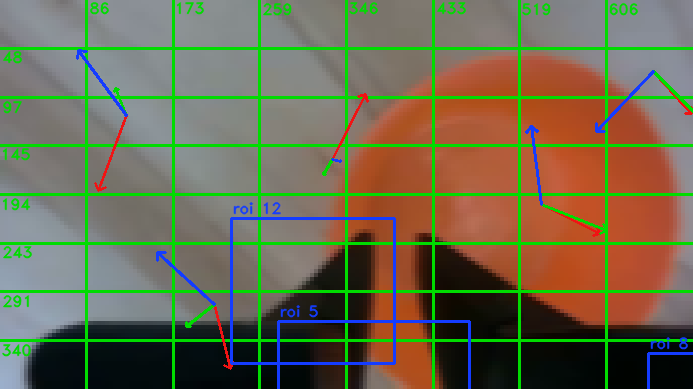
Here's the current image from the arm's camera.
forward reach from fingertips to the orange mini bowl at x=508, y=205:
52 millimeters.
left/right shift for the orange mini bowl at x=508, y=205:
Right by 53 millimeters.
